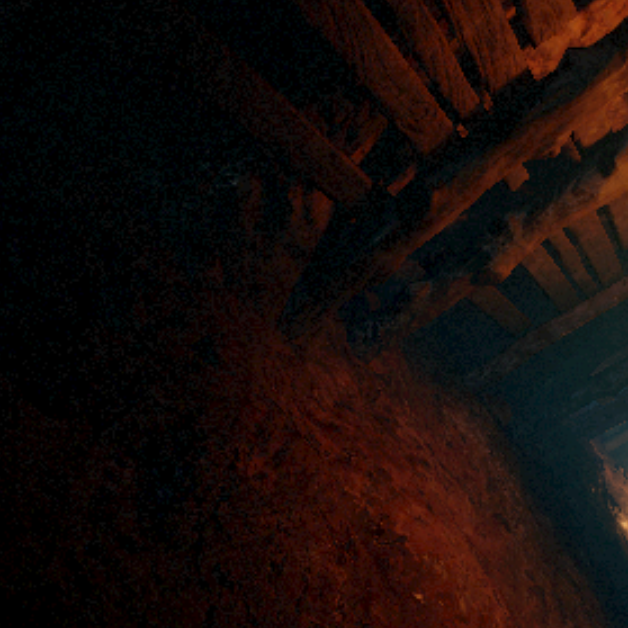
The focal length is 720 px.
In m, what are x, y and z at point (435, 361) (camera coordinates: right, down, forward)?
(1.36, 0.57, 7.97)

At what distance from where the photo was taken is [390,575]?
3.95 metres

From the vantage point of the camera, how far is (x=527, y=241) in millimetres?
5343

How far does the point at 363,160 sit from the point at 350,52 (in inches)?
40.3

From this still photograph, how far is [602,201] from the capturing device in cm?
520

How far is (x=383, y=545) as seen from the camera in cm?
410

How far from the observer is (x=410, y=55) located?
3.90 metres

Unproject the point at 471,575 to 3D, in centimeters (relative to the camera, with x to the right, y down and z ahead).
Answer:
(104, 172, 449)

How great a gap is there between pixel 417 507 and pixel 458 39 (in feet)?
8.87

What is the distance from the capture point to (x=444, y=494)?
5589 millimetres

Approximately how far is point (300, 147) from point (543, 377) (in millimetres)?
6729

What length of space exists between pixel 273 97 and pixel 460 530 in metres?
3.55

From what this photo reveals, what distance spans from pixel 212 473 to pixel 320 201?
1993mm

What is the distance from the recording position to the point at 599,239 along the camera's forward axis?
6.72 metres

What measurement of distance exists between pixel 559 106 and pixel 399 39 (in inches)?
38.4

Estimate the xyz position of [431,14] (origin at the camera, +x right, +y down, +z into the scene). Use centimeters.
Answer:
(55, -135, 364)

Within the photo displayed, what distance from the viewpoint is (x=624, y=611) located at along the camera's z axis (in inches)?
330

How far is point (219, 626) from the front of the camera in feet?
8.42
